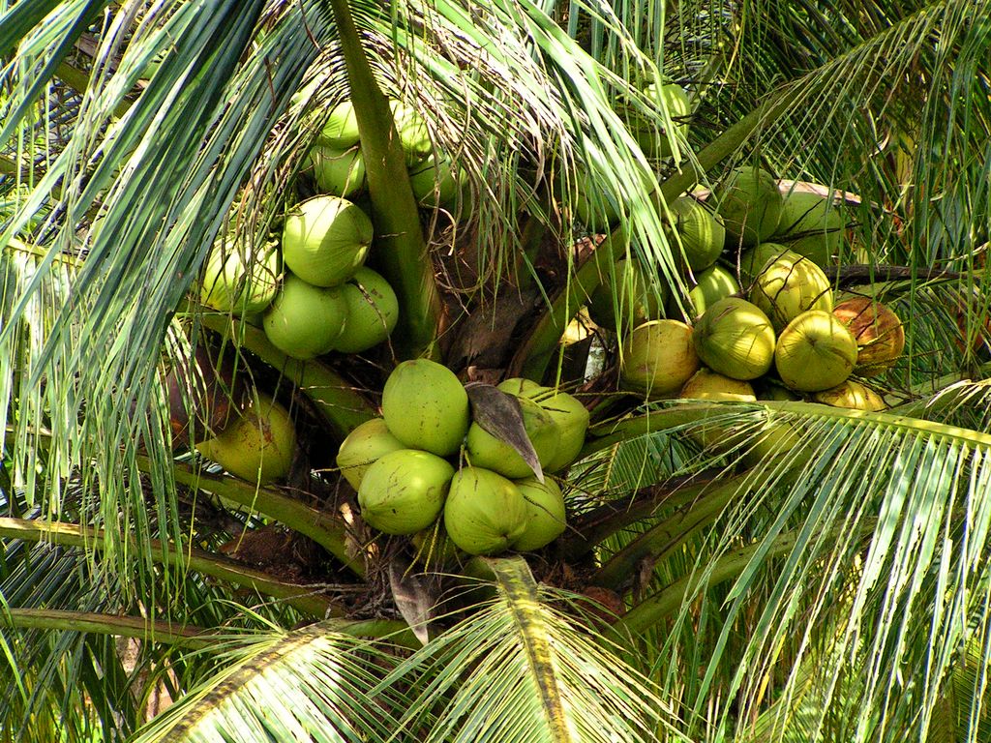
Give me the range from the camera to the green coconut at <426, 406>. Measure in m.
I'd say 3.63m.

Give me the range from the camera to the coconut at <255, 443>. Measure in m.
I'd say 3.91m.

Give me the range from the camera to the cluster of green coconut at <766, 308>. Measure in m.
I'd say 3.96m.

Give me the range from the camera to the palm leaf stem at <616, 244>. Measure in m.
I'd say 3.87m.

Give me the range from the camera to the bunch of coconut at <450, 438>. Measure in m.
I'd say 3.68m.

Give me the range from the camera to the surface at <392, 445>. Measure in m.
I'd say 3.73m.

